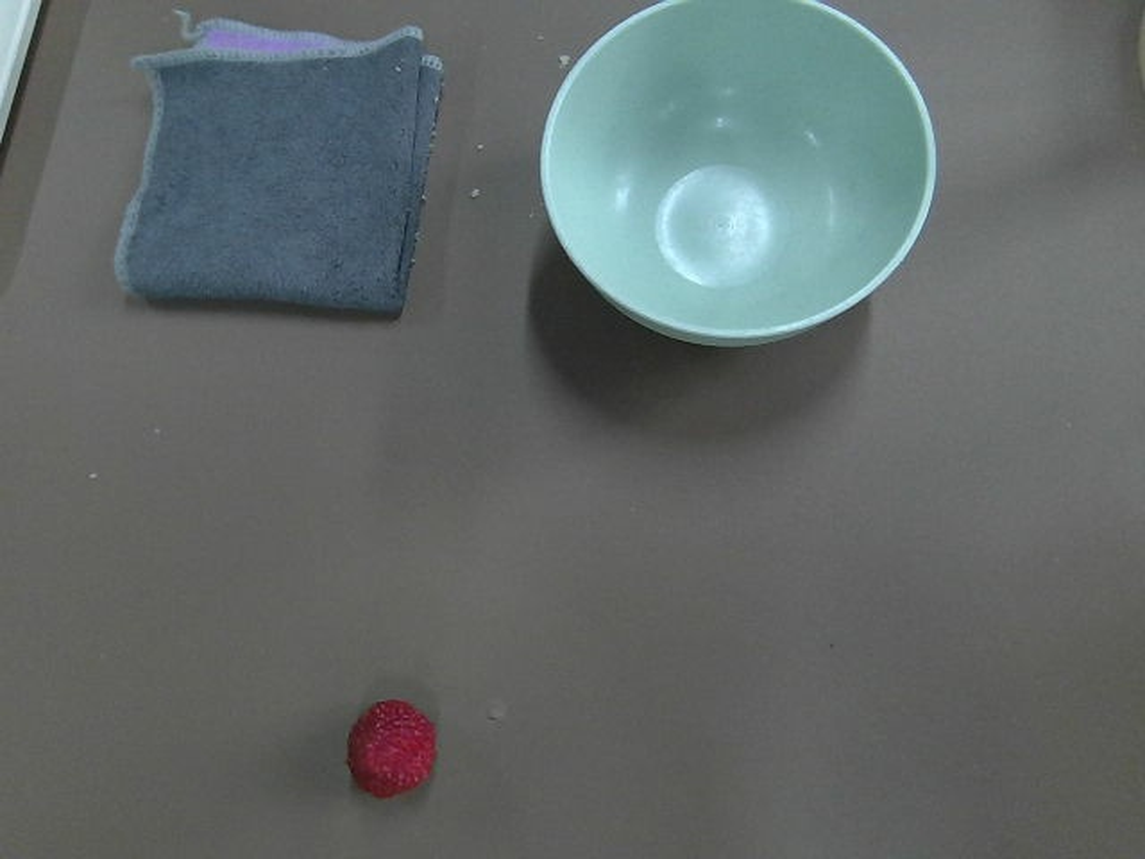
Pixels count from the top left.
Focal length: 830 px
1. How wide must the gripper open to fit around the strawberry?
1.2 inches
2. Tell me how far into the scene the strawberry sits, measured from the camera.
10.9 inches
